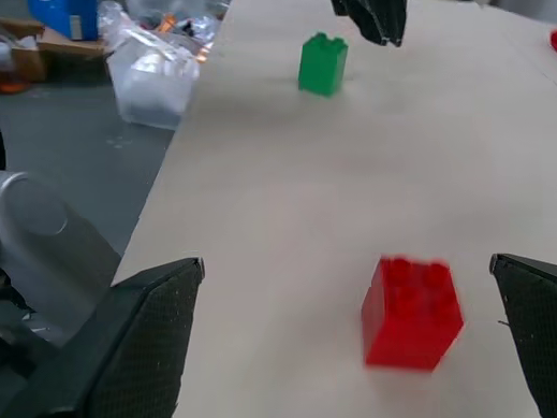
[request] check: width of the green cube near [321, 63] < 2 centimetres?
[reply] Nope.
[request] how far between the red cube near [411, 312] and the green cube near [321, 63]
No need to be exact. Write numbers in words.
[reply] Twenty-five centimetres.
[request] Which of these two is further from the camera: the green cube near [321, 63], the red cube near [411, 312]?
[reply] The green cube.
